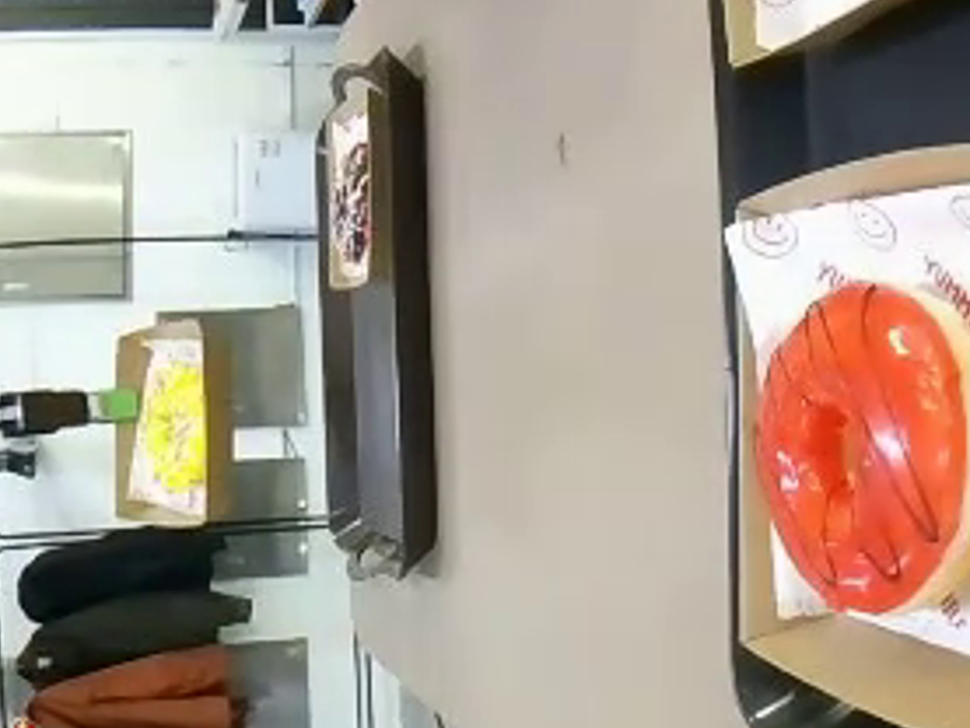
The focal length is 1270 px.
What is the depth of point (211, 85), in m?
3.776
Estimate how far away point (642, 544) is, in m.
0.564
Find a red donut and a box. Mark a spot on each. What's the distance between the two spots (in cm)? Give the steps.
Red donut: pixel (880, 435), depth ~ 31.8 cm
Box: pixel (961, 698), depth ~ 30.9 cm
Offset across the image ~ 7.1 cm
Depth offset = 31.8 - 30.9 = 0.9 cm
Straight-line distance = sqrt(offset across the image**2 + depth offset**2) = sqrt(7.1**2 + 0.9**2) = 7.2 cm
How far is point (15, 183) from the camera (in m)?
3.651
